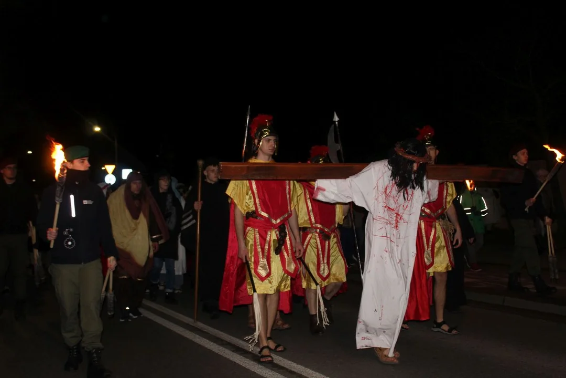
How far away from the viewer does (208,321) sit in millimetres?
7598

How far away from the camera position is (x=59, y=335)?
709 cm

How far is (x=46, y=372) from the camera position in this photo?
5.54 meters

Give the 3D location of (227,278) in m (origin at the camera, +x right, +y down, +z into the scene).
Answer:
(-0.57, 0.92, 6.30)

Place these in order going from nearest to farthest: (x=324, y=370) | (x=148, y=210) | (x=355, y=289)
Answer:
(x=324, y=370) < (x=148, y=210) < (x=355, y=289)

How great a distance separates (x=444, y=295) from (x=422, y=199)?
1515 mm

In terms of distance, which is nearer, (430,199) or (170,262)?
(430,199)

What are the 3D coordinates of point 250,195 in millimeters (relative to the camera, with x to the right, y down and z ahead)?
(-298, 56, 5637)

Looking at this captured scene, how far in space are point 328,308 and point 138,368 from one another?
2.41m

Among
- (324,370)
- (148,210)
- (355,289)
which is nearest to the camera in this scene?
(324,370)

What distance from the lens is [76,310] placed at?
5465mm

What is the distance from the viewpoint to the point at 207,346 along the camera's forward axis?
6195 mm

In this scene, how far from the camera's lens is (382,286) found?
5.29m

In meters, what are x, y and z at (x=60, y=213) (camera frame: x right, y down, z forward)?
(-1.96, 0.22, 5.36)

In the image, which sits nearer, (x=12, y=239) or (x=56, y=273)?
(x=56, y=273)

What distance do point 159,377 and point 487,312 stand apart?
4566mm

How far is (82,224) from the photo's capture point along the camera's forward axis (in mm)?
5359

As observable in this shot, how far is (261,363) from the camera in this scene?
546 centimetres

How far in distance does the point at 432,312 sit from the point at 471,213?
463cm

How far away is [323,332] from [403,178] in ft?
7.40

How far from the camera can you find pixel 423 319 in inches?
237

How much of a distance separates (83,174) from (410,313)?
337 centimetres

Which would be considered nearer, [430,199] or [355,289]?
[430,199]
